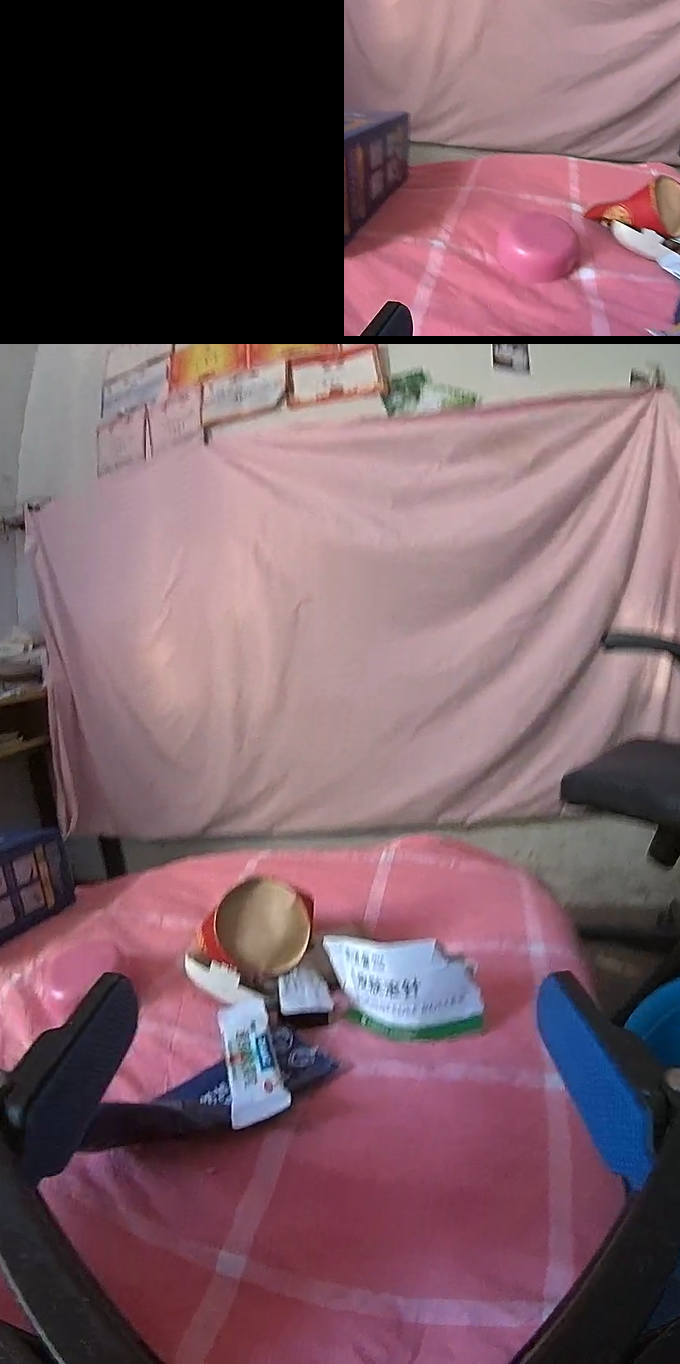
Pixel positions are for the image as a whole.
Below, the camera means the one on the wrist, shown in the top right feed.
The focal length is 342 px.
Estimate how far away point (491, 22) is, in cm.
101.2
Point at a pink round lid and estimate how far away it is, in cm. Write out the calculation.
Pixel: (538, 247)
Edge pixels: (496, 247), (581, 247)
Size in the image = 581 - 496 = 85 px
Actual size ~ 5.8 cm
Depth = focal length * actual size / size in the image = 342 * 5.8 / 85 = 23.3 cm
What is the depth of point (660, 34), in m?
1.04
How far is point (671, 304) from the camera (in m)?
0.22
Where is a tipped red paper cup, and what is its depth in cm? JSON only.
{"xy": [652, 206], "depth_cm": 26.0}
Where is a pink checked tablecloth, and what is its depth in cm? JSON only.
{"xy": [493, 333], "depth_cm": 17.6}
